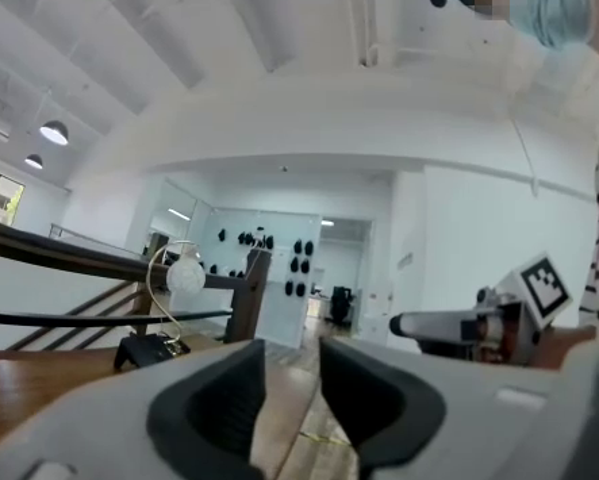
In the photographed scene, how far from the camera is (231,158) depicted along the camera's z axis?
213.5 cm

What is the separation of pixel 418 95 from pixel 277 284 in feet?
11.694

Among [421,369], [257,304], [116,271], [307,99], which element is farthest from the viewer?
[307,99]

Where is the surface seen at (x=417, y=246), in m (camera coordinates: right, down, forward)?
(1.059, 0.060, 1.714)

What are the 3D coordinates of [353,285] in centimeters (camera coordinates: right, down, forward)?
(157.9, 133.4, 578.8)

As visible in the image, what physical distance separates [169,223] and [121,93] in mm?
2864

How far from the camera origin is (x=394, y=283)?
2539 mm

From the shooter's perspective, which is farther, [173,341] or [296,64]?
[296,64]

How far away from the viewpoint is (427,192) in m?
1.519

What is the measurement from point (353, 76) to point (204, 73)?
2.404m

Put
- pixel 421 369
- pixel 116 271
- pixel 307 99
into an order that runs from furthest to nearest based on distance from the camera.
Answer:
pixel 307 99 > pixel 116 271 > pixel 421 369

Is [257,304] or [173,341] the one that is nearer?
[173,341]

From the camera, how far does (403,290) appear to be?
2004mm

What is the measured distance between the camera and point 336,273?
5.845 meters

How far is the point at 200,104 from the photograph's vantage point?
2574 mm

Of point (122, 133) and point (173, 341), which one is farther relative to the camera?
point (122, 133)

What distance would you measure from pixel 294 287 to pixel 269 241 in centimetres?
104.0

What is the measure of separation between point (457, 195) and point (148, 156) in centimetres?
402.3

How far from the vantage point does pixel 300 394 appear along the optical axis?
21.94 inches

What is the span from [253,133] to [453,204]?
207.4cm

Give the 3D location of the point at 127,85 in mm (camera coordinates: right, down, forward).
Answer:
(-3264, -3019, 2598)

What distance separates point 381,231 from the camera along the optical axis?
11.669 feet

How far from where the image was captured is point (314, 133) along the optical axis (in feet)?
6.099
